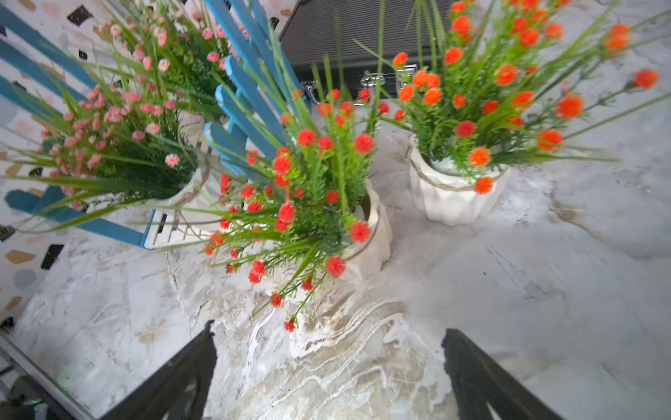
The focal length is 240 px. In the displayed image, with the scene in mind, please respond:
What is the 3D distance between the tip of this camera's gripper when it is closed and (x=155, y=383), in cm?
5.8

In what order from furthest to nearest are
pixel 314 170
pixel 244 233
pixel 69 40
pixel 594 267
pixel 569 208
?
pixel 69 40 → pixel 569 208 → pixel 594 267 → pixel 244 233 → pixel 314 170

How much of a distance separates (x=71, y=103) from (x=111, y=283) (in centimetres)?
27.4

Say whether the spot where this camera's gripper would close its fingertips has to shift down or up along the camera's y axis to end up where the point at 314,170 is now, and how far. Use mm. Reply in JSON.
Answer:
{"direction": "up", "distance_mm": 70}

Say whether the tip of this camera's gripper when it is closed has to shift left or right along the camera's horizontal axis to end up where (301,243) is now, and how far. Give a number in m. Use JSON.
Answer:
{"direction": "left", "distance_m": 0.019}

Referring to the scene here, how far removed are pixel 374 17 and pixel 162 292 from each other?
1.634 ft

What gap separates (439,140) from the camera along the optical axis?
17.5cm

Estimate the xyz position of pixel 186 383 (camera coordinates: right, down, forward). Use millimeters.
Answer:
(-47, 53, 76)

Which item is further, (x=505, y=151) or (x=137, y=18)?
(x=137, y=18)

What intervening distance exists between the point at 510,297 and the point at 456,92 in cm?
17.5

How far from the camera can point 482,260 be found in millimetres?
231

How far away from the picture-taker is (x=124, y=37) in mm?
236

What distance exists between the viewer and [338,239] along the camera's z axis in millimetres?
170

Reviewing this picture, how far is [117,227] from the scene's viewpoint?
13.89 inches

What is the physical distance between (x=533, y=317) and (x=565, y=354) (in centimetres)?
2.8

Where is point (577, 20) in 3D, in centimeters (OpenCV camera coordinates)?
(31.7, -22.4, 30.1)

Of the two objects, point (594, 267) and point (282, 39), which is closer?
point (594, 267)

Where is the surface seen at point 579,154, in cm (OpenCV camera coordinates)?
(25.4, -5.1, 23.8)

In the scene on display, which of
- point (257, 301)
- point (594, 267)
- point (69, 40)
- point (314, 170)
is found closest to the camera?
point (314, 170)

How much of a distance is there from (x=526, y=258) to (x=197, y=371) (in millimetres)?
267

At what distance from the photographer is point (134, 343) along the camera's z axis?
33.4cm

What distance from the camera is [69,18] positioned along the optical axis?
1.716 feet

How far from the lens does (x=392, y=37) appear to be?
1.033 ft

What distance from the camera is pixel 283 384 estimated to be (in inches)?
9.69

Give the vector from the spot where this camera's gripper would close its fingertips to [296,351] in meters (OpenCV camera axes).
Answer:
(-0.037, 0.094, 0.160)

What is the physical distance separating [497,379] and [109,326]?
1.665ft

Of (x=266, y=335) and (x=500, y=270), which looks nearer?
(x=500, y=270)
